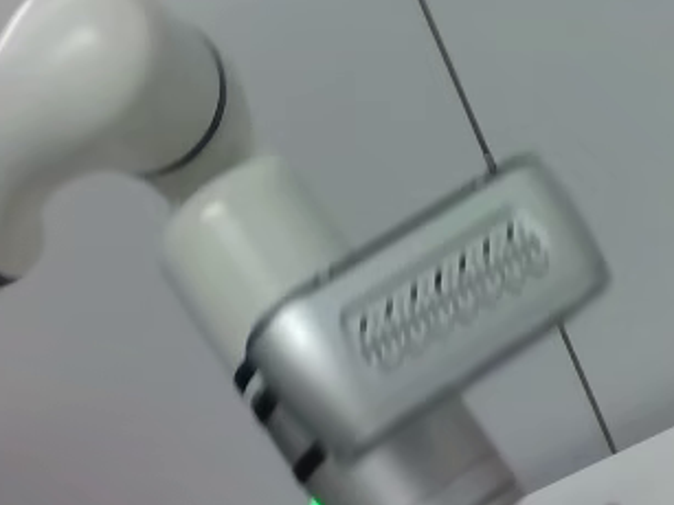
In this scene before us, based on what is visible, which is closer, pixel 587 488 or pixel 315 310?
pixel 315 310

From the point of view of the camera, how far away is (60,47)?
1.466 feet

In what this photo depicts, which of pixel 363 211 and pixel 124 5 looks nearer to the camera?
pixel 124 5

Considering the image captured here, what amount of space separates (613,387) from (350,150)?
9.17 inches

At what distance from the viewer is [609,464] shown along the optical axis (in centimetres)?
83.7

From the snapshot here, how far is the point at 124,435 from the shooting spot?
0.861 metres

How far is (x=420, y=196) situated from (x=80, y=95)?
402 mm

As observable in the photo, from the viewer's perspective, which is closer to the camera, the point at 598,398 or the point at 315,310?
the point at 315,310

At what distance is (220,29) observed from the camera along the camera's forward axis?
79.3 centimetres

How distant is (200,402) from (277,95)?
0.202 metres

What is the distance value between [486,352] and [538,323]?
0.018 metres

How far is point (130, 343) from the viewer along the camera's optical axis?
84.5cm

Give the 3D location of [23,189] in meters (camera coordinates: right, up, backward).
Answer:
(-0.109, 0.022, -0.474)

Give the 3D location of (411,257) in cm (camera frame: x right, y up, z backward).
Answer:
(2.2, -0.2, -40.1)

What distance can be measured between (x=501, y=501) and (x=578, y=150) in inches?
17.00

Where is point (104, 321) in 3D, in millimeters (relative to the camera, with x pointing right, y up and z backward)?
(-143, -42, -841)

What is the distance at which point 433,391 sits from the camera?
1.301 ft

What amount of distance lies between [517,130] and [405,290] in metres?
0.435

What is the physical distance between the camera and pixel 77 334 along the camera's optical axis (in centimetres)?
84.3

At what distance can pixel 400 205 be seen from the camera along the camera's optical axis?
0.826 m

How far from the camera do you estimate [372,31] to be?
2.610 feet
